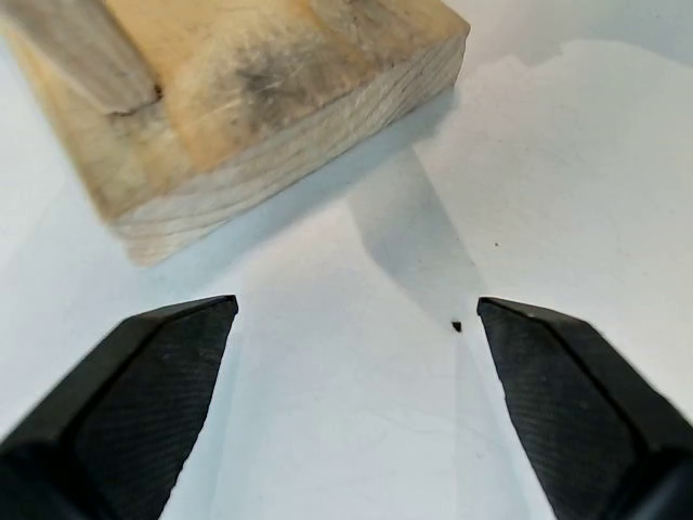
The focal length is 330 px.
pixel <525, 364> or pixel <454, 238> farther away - pixel <454, 238>
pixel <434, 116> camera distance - 150 mm
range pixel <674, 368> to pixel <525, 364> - 79 mm
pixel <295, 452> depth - 102 mm
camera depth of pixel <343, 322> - 117 mm
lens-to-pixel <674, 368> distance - 112 mm
